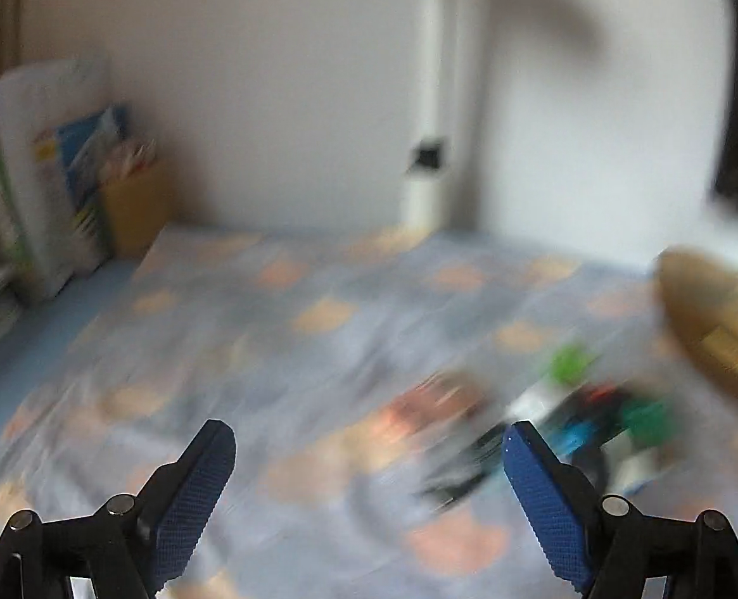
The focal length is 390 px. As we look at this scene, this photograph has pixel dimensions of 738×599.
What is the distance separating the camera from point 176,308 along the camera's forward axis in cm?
35.9

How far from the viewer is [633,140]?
36.8 cm

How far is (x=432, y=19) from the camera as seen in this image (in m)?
0.282

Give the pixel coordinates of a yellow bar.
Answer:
[727,350]

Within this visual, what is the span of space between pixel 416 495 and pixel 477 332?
0.533 ft

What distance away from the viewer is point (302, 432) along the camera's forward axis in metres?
0.246

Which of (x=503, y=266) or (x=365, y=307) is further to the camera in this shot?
(x=503, y=266)

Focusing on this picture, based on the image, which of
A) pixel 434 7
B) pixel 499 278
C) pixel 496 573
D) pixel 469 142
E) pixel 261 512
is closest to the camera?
pixel 496 573

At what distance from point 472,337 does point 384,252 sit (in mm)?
130

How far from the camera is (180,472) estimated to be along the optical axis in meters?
0.076

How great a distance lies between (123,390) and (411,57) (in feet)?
1.428

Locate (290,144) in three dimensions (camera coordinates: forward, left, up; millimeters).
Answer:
(449, 96, 193)

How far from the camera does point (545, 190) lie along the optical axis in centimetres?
43.1

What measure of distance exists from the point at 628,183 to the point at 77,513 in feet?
2.081

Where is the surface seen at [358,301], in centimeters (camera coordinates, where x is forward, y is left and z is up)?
(35.1, 1.0, -0.2)

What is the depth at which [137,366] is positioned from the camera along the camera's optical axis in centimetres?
29.0

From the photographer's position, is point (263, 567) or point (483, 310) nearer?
point (263, 567)

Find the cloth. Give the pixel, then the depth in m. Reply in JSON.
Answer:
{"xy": [305, 353], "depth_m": 0.309}

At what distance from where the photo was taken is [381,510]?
0.658 ft
